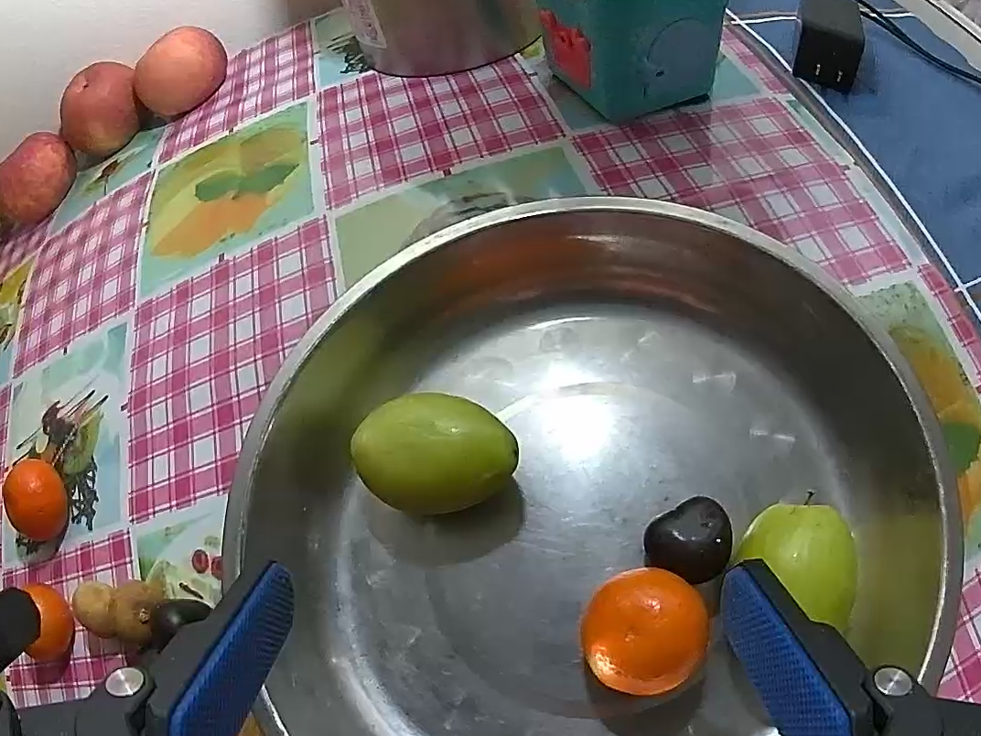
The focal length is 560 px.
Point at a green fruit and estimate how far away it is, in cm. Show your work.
Pixel: (426, 451)
Edge pixels: (358, 474), (508, 429)
Apparent size = sqrt((508 - 358)**2 + (474 - 429)**2) = 157 px
True size ~ 4.8 cm
Depth = focal length * true size / apparent size = 560 * 4.8 / 157 = 17.1 cm
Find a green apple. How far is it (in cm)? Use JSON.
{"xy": [808, 546], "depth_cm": 13.2}
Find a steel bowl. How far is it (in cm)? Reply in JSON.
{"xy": [661, 356], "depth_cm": 19.7}
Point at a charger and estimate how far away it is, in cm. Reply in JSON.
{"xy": [828, 22], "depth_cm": 21.3}
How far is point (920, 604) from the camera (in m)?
0.127
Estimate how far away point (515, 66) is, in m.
0.279
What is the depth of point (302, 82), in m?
0.310
